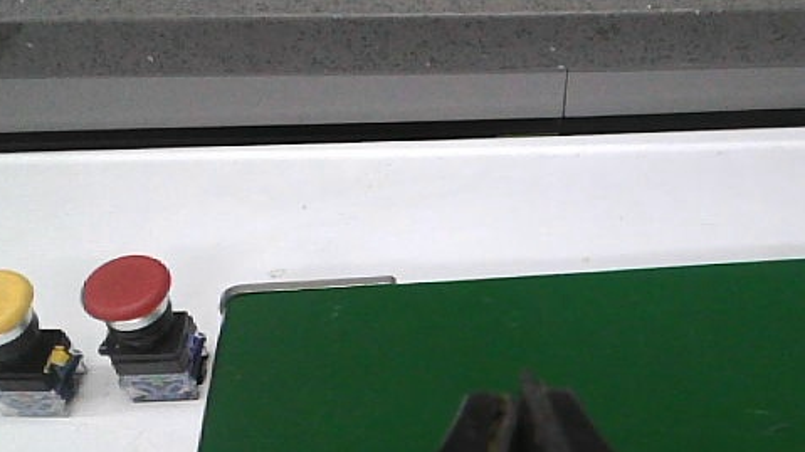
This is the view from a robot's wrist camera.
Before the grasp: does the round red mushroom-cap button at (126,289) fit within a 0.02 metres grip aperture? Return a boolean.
False

